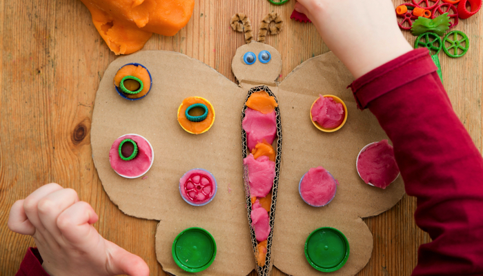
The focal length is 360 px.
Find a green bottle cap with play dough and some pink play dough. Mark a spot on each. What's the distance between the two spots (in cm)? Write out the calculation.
Green bottle cap with play dough: at (327, 249), depth: about 32.5 cm
Pink play dough: at (378, 164), depth: about 32.7 cm
Gap across the image: about 9.1 cm
Depth gap = 32.7 - 32.5 = 0.2 cm
Distance = sqrt(gap across the image^2 + depth gap^2) = sqrt(9.1^2 + 0.2^2) = 9.1 cm
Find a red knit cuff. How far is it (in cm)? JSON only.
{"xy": [392, 76], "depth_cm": 26.1}
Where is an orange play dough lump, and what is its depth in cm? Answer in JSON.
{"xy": [134, 73], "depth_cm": 33.4}
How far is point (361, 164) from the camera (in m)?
0.331
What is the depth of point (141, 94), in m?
0.334
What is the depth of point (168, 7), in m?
0.326
